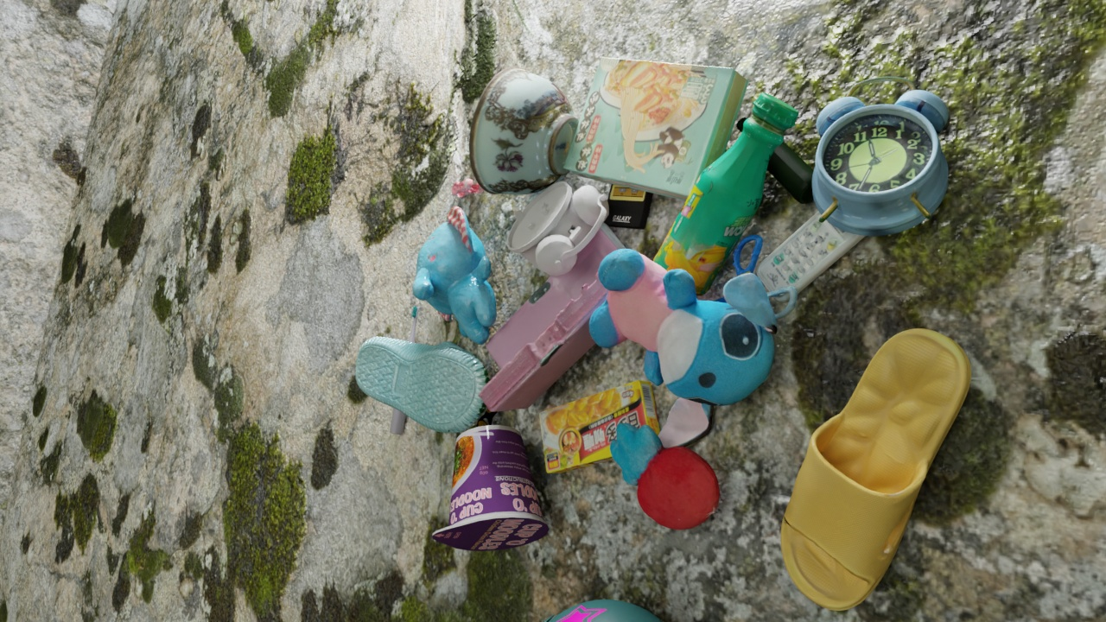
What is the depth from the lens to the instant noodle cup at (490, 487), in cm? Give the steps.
Edges: (490, 424), (490, 550)
Actual span across the view ≈ 15.1 cm
Span in pixels = 550 − 424 = 126 px
Focal length ≈ 790 px
Distance = focal length × actual span ÷ span in pixels = 790 × 15.1 ÷ 126 = 94.7 cm
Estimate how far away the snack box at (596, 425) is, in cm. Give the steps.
Edges: (542, 444), (656, 409)
Actual span across the view ≈ 13.7 cm
Span in pixels = √((656 − 542)² + (444 − 409)²) = 119 px
Distance = focal length × actual span ÷ span in pixels = 790 × 13.7 ÷ 119 = 90.9 cm
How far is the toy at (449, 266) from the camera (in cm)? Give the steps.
Edges: (461, 208), (462, 334)
Actual span across the view ≈ 16.8 cm
Span in pixels = √((462 − 461)² + (334 − 208)²) = 126 px
Distance = focal length × actual span ÷ span in pixels = 790 × 16.8 ÷ 126 = 105.3 cm
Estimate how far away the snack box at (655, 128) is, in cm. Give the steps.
Edges: (584, 104), (728, 142)
Actual span across the view ≈ 17.1 cm
Span in pixels = √((728 − 584)² + (142 − 104)²) = 149 px
Distance = focal length × actual span ÷ span in pixels = 790 × 17.1 ÷ 149 = 90.7 cm
